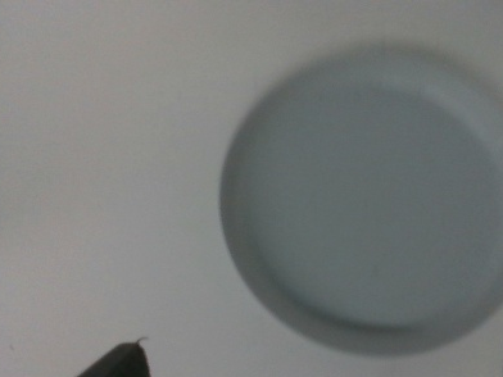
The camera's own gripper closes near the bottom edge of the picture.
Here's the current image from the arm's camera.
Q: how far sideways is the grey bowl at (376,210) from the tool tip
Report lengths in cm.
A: 3.6 right
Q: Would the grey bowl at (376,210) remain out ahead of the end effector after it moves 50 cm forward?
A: No.
